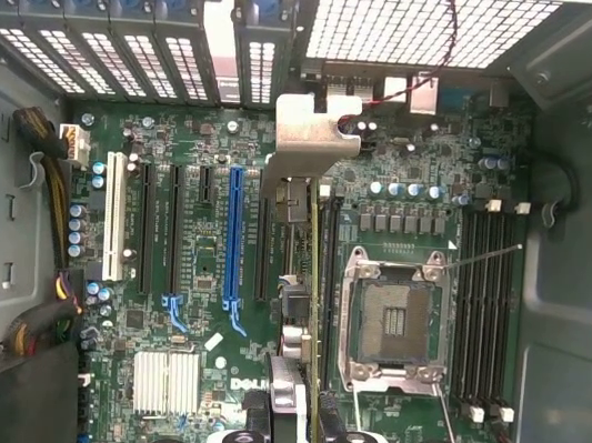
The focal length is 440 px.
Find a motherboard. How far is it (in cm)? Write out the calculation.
Position in the image: (196, 269)
Opposite edges: (86, 286), (520, 281)
Size in pixels = √((520 − 86)² + (286 − 281)²) = 434 px
Physical size ≈ 30.7 cm
Distance = focal length × physical size / size in pixels = 440 × 30.7 / 434 = 31.1 cm
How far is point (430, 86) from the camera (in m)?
0.28
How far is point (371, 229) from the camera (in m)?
0.31
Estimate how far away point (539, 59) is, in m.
0.23
